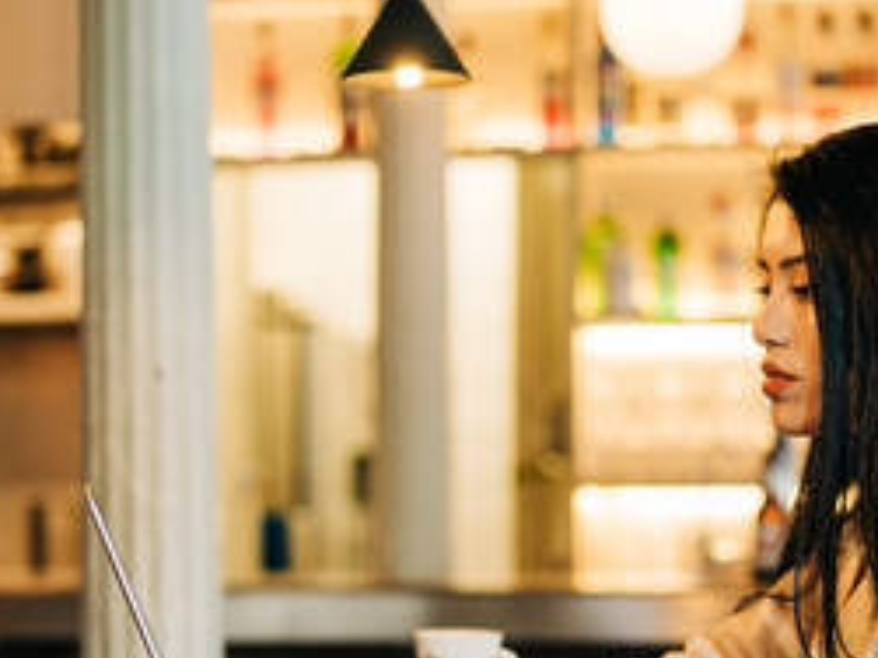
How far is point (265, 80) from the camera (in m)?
5.605
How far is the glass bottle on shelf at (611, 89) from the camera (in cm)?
526.2
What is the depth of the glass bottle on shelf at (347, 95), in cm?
538.7
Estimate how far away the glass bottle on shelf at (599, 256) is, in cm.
550.4
